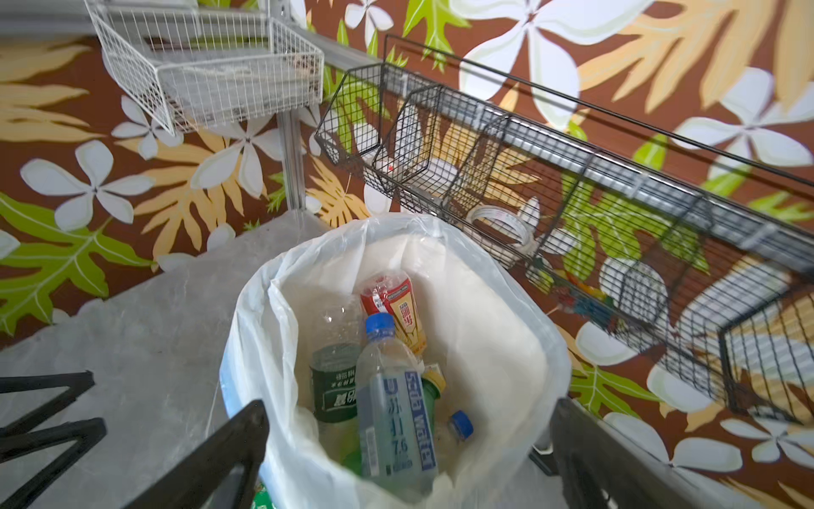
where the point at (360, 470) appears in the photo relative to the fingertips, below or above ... below
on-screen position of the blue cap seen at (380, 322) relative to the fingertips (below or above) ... above
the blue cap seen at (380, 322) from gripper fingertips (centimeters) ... 21.8
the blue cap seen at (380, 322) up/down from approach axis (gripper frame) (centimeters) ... 11.4 down
